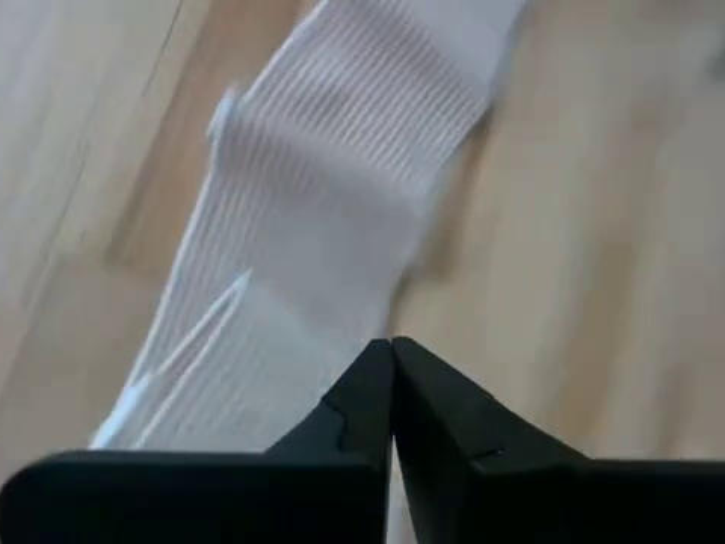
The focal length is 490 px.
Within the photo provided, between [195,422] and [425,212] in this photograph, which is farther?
[425,212]

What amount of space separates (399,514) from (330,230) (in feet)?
0.342

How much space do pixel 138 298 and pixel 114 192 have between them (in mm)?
34

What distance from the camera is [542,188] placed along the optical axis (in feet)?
0.676

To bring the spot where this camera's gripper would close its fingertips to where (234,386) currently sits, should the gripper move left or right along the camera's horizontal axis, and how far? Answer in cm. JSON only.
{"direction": "left", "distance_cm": 4.8}

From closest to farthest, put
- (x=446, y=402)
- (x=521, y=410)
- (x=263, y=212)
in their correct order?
(x=446, y=402) < (x=263, y=212) < (x=521, y=410)

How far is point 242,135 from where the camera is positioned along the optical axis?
16.6cm

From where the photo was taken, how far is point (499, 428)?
0.066 m

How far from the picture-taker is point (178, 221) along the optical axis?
15.7cm

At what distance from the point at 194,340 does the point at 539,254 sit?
13.9cm

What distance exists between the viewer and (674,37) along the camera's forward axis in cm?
23.9

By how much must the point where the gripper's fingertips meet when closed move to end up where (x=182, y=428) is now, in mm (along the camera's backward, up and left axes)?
(-43, -29, 63)

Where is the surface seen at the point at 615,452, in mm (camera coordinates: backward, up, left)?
(-207, -76, -106)

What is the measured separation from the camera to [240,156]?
166mm

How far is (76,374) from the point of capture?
0.471 ft

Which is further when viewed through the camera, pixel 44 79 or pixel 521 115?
pixel 521 115

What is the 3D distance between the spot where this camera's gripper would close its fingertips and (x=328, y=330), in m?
0.064

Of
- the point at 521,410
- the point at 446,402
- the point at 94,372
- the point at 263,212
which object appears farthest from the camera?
the point at 521,410

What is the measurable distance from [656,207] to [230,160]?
7.43 inches

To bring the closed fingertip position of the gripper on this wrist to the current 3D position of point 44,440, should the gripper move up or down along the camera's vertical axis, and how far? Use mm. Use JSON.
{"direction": "down", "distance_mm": 30}

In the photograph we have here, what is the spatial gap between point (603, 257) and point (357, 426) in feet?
0.601

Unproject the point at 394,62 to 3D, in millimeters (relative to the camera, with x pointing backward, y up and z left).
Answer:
(-187, 79, -12)

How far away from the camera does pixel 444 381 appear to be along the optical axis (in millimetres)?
83

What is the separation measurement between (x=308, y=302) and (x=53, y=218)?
84 millimetres

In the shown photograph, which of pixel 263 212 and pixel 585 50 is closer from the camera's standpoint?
pixel 263 212

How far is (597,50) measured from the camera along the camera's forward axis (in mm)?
222

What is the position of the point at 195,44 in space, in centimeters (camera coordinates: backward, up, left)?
(-16.4, 7.7, 5.7)
